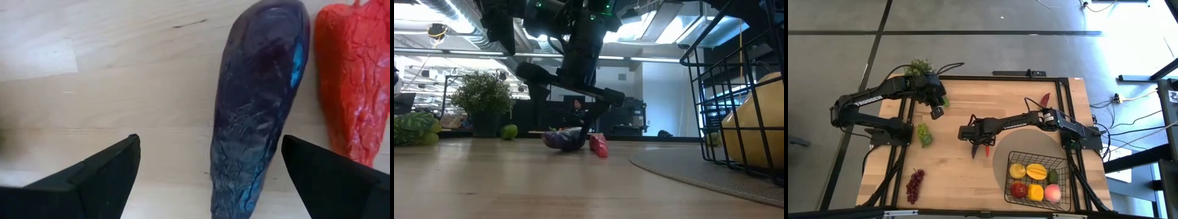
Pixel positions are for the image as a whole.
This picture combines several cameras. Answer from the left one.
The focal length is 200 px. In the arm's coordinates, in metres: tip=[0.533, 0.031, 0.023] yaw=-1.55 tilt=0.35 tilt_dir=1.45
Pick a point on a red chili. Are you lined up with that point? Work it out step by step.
Red chili: pixel (347, 85)
Where the gripper would land: (212, 143)
Offset right in the picture ~ 0.058 m
Offset up in the picture ~ 0.036 m
Picture right, in the arm's axes = (cos(yaw), sin(yaw)) = (cos(-1.55), sin(-1.55)) = (0.021, -1.000)
Picture up, in the arm's axes = (-sin(yaw), cos(yaw)) = (1.000, 0.021)
Move = offset right * picture right + offset up * picture up = 0.058 * (0.021, -1.000) + 0.036 * (1.000, 0.021) = (0.037, -0.057) m
Target = tip + move = (0.533, 0.031) + (0.037, -0.057) = (0.570, -0.026) m
Distance to move = sqrt(0.037**2 + (-0.057)**2) = 0.068 m
Lined up (within 0.02 m)? 0.068 >= 0.02, so no
